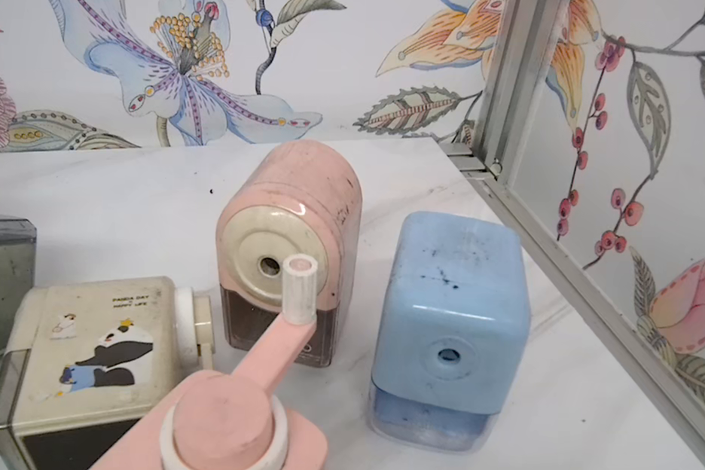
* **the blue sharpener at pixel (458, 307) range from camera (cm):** 17.2
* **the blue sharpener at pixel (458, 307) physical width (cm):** 5.0
